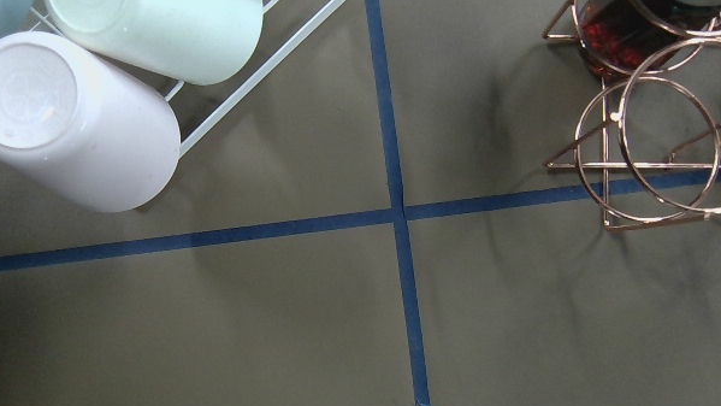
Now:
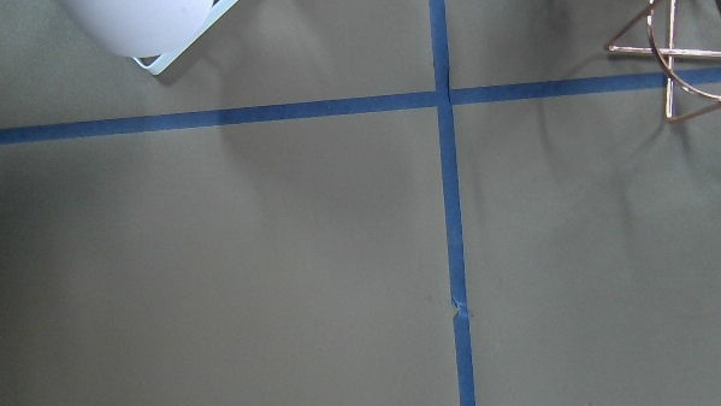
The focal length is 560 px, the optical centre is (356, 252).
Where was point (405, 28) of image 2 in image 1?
[360, 152]
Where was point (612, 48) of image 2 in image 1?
[550, 165]
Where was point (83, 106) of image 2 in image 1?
[65, 234]
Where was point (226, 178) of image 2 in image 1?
[200, 296]
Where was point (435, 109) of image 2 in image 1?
[391, 224]
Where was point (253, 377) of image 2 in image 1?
out of view
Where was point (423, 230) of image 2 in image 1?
[385, 337]
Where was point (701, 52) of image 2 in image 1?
[632, 164]
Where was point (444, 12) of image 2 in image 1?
[396, 137]
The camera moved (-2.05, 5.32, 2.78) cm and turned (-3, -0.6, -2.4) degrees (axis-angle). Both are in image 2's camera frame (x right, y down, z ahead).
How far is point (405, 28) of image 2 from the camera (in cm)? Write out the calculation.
Same point in image 1: (360, 152)
Lens distortion: small
Corrected for the turn = (360, 152) rotated by (3, 0.6, 2.4) degrees = (371, 122)
Parallax in y = 122 - 28 = 94 px
Pixels from centre = 122 - 252 = -130 px
Depth = (focal length * move down - pixels from centre * move ahead) / parallax = (560 * 5.32 - (-130) * 2.78) / 94 = (2979.2 - (-361.4)) / 94 = 3340.6 / 94 = 35.5 cm
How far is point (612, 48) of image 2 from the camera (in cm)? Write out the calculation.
Same point in image 1: (550, 165)
Lens distortion: small
Corrected for the turn = (550, 165) rotated by (3, 0.6, 2.4) degrees = (563, 143)
Parallax in y = 143 - 48 = 95 px
Pixels from centre = 143 - 252 = -109 px
Depth = (focal length * move down - pixels from centre * move ahead) / parallax = (560 * 5.32 - (-109) * 2.78) / 95 = (2979.2 - (-303.02)) / 95 = 3282.22 / 95 = 34.5 cm
